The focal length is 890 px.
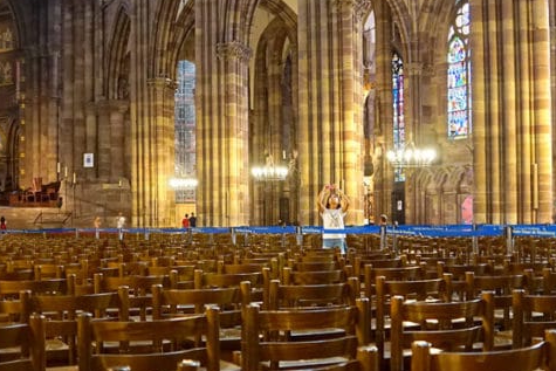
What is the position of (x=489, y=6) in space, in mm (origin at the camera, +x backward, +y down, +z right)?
(-19076, -3742, 4425)

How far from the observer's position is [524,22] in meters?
18.9

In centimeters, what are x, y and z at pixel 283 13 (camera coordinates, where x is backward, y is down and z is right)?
(-4131, -789, 25)

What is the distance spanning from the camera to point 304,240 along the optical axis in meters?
20.1

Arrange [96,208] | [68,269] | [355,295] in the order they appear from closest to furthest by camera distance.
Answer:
[355,295], [68,269], [96,208]

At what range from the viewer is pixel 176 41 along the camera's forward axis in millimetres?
37398

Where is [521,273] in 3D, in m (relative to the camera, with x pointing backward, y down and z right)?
(-7.28, 0.71, 1.96)

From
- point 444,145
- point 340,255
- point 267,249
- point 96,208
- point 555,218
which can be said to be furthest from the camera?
point 96,208

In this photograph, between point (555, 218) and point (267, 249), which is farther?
point (555, 218)

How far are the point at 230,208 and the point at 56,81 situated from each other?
1946cm

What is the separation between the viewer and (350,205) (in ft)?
79.8

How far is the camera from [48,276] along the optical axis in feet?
26.4

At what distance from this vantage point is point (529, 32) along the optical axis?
1893cm

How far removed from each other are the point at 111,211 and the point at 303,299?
37.2m

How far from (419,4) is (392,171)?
688 centimetres

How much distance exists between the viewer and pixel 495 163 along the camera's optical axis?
18.9 m

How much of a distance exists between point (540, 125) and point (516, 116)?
511mm

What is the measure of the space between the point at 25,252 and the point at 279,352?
8840 mm

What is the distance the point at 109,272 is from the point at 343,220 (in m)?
14.8

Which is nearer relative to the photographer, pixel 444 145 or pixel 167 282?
pixel 167 282

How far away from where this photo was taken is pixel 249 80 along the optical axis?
45.4m

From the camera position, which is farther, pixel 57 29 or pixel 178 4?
pixel 57 29

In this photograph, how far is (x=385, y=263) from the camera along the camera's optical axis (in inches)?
358
